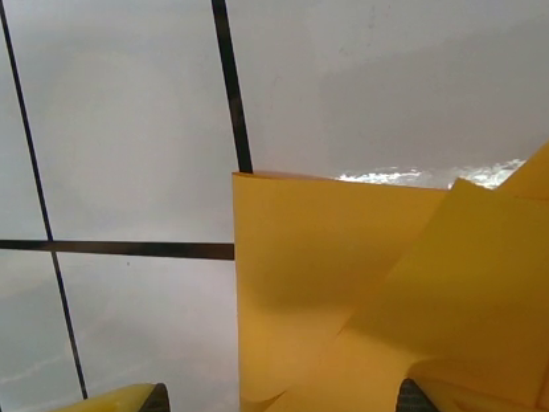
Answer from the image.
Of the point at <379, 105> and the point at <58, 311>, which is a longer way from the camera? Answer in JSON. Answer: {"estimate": "point at <58, 311>"}
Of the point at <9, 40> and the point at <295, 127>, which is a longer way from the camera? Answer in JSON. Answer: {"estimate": "point at <9, 40>"}
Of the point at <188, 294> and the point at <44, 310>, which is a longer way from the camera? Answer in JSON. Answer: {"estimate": "point at <44, 310>"}
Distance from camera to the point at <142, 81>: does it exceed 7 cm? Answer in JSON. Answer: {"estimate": true}
